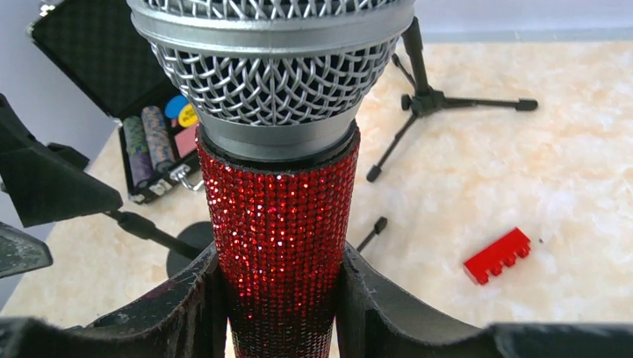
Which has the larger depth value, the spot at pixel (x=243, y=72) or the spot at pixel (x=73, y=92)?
The spot at pixel (x=73, y=92)
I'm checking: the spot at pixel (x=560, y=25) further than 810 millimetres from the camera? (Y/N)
N
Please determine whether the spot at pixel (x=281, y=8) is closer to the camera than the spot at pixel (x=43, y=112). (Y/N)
Y
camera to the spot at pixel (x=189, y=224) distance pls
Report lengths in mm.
Approximately 588 millimetres
